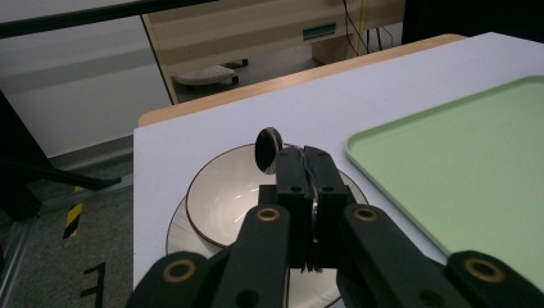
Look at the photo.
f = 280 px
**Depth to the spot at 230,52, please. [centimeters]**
approx. 146.0 cm

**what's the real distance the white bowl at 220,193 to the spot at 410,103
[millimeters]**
approx. 338 mm

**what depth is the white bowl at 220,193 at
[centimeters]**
approx. 24.7 cm

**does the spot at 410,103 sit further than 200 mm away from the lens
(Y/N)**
Y

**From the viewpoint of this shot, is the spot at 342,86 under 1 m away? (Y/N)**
Y

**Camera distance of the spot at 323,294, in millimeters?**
approx. 208 mm

